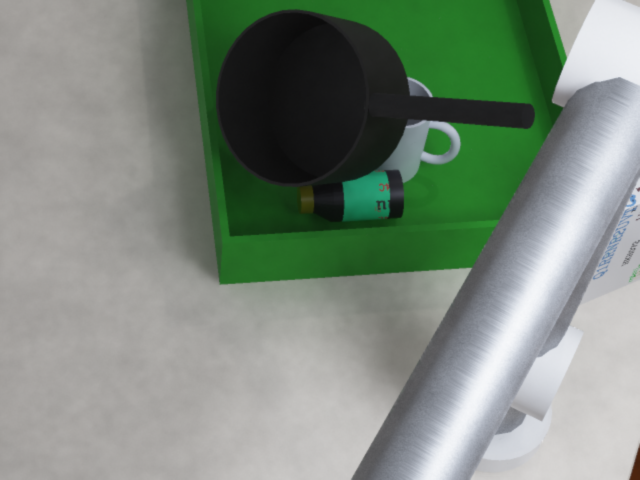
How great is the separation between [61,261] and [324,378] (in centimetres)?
29.2

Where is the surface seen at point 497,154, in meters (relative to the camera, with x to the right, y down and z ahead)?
(0.195, -0.094, 1.559)

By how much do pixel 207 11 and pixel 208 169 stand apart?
24.5 cm

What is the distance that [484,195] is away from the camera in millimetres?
1526

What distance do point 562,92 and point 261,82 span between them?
49.5 cm

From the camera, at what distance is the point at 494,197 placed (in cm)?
152.6

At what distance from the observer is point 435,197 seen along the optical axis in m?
1.518

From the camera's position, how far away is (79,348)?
1378 millimetres

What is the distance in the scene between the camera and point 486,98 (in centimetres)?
160.2

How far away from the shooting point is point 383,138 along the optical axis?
4.510 feet

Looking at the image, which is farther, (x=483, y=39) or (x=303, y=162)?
(x=483, y=39)

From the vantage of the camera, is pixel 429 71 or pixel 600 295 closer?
pixel 600 295

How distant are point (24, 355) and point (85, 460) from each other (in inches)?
5.01

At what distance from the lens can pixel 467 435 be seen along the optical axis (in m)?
0.918

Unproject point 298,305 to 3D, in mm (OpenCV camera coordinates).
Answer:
(-22, 66, 1430)

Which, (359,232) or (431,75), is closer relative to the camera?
(359,232)

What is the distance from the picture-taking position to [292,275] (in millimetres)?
1439

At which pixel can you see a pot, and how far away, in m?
(319,98), 1.450 m
